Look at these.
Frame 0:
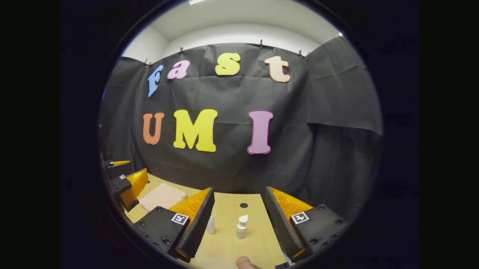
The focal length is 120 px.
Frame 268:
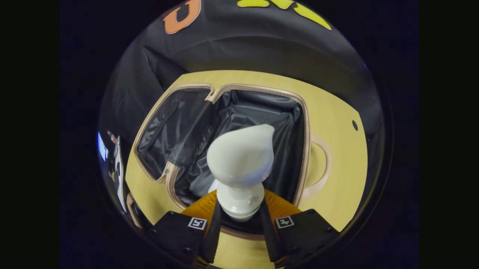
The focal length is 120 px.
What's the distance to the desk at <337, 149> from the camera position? ~26.2 cm.
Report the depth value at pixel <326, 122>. ~30.0 cm.
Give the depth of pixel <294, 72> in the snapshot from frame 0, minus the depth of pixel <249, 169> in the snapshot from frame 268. 69.0 cm.
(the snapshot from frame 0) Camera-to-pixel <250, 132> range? ~81.5 cm.
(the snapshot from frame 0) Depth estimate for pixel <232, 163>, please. ~85.8 cm.
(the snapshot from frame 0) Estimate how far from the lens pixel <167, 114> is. ~86.3 cm.
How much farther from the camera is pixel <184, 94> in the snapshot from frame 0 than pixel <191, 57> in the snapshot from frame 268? 49.6 cm.
